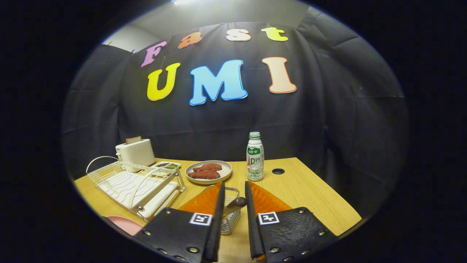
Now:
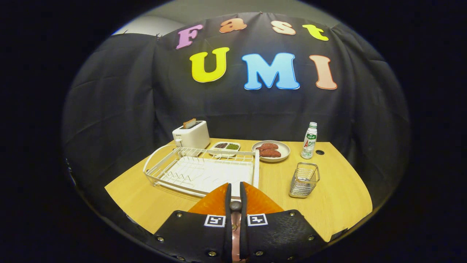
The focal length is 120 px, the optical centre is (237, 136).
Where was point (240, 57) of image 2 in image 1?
[189, 71]
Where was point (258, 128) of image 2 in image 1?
[204, 147]
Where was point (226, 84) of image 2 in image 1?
[174, 101]
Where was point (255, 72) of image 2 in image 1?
[200, 85]
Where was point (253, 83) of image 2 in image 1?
[198, 98]
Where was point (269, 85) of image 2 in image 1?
[213, 98]
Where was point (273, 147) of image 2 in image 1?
[214, 168]
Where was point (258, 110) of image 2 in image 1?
[202, 126]
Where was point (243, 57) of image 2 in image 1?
[191, 71]
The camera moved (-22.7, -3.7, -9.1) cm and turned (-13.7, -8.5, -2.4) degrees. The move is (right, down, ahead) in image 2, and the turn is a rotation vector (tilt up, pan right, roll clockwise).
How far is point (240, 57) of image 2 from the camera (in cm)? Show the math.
Match in image 1: (189, 71)
Lens distortion: too large to triangulate
Depth by eye ~ 62.1 cm
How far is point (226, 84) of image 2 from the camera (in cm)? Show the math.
Match in image 1: (174, 101)
Lens distortion: too large to triangulate
Depth by eye ~ 71.3 cm
